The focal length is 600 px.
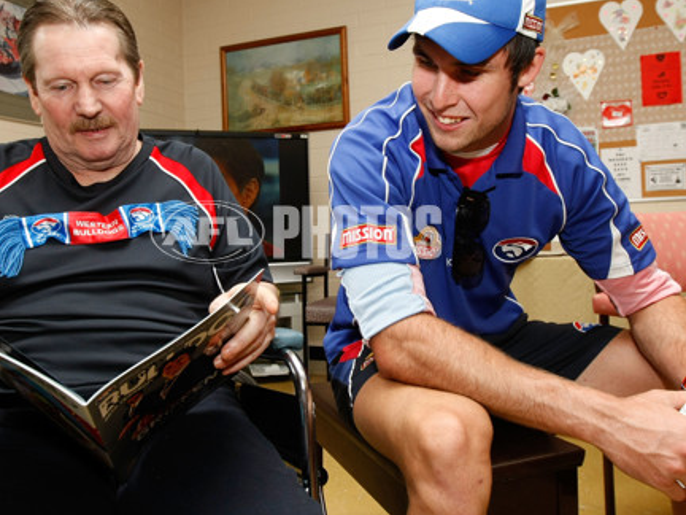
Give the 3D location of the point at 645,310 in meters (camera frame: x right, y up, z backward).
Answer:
(0.60, -0.10, -1.24)

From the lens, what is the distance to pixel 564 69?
11.7 ft

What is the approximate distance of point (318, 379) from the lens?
383cm

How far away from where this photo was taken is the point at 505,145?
122cm

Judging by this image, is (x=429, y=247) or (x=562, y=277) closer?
(x=429, y=247)

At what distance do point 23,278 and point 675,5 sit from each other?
3639mm

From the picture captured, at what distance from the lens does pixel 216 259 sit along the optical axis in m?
1.19

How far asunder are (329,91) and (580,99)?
62.1 inches

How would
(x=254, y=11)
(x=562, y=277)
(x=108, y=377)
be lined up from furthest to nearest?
(x=254, y=11), (x=562, y=277), (x=108, y=377)

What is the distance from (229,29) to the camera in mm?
4312

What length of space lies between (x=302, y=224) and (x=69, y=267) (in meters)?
2.91

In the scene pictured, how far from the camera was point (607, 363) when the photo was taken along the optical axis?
1238 mm

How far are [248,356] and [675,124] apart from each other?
3.26m

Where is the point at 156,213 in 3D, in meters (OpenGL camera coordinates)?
(-0.36, 0.08, -1.13)

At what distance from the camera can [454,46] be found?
108cm

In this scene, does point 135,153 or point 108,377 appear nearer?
point 108,377

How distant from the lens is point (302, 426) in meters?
1.07

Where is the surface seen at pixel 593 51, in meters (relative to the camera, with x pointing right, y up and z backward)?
(1.43, 1.19, -3.52)

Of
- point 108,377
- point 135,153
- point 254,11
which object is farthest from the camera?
point 254,11

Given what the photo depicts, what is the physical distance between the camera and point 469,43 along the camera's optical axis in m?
1.08

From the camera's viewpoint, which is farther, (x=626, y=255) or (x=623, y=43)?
(x=623, y=43)

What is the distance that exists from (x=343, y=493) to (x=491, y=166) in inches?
57.1

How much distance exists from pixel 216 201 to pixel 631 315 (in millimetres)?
881
